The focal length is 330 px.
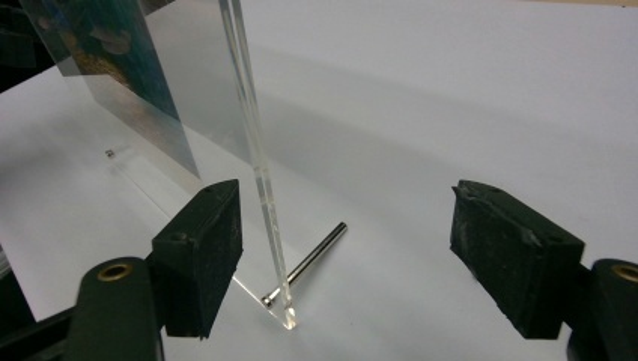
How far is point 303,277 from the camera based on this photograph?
0.646ft

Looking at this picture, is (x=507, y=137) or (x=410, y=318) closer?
(x=410, y=318)

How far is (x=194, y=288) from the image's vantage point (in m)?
0.068

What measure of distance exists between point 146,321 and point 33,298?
246 millimetres

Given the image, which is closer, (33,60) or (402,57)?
(33,60)

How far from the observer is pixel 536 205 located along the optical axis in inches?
7.81

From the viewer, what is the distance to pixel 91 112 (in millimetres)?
382

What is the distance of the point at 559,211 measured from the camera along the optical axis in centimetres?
19.3

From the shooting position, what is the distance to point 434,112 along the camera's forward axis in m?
0.270

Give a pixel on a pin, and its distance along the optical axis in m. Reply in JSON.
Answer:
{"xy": [316, 251], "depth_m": 0.204}

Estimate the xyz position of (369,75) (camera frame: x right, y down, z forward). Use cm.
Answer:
(5.0, -10.3, 32.2)

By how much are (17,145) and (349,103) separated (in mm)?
371

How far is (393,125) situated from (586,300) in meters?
0.215

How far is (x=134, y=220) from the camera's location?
0.254 meters

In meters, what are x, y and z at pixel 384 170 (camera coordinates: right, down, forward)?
(0.048, -0.007, 0.239)

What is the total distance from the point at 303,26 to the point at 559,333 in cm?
42.7

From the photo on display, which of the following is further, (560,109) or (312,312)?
(560,109)

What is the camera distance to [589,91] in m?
0.251
